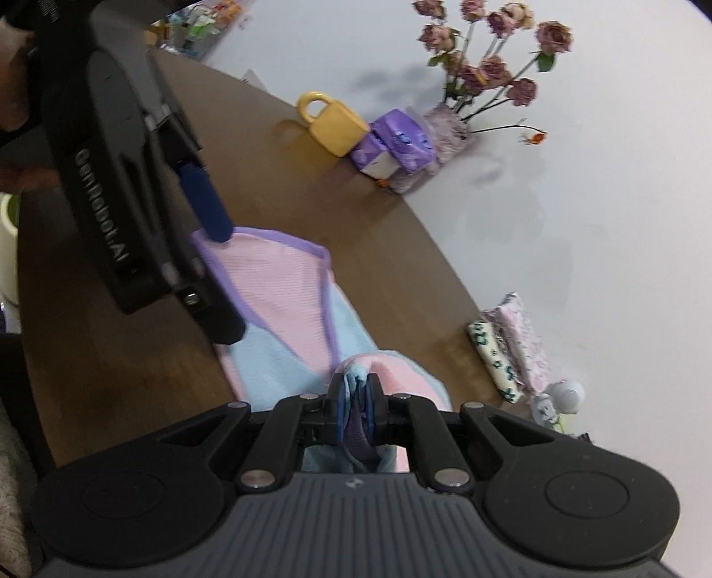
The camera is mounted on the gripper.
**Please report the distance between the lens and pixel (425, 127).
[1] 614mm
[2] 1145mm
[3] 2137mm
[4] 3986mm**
1

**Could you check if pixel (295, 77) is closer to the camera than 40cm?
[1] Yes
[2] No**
2

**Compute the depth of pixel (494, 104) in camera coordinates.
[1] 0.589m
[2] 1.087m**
1

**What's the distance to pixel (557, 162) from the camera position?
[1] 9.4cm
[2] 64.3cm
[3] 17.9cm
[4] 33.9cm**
2

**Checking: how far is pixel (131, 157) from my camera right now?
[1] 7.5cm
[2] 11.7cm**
1

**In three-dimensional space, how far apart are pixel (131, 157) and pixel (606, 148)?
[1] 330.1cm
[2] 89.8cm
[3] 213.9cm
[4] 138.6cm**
2

